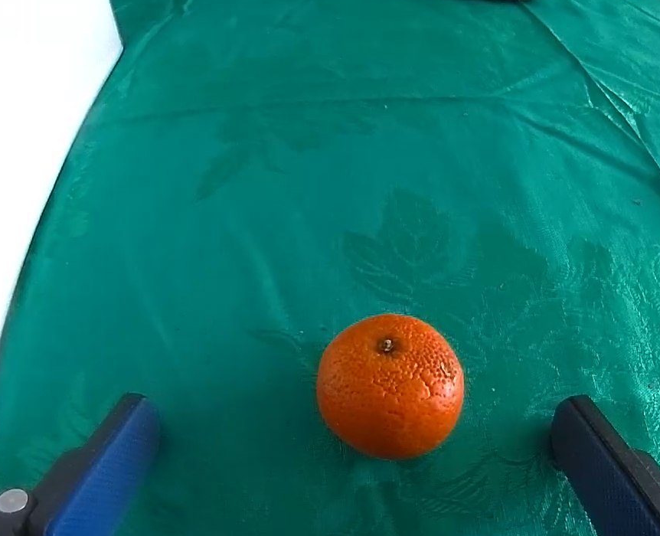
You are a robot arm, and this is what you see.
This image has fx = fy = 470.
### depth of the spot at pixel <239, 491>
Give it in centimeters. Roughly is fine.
11 cm

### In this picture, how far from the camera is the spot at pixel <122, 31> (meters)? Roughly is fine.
0.26 m

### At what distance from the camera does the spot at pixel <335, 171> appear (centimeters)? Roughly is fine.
17 cm

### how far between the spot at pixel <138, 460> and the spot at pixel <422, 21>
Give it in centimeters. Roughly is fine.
25 cm

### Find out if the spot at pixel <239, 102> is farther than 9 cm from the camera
Yep

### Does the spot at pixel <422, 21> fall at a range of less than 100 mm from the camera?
Nope

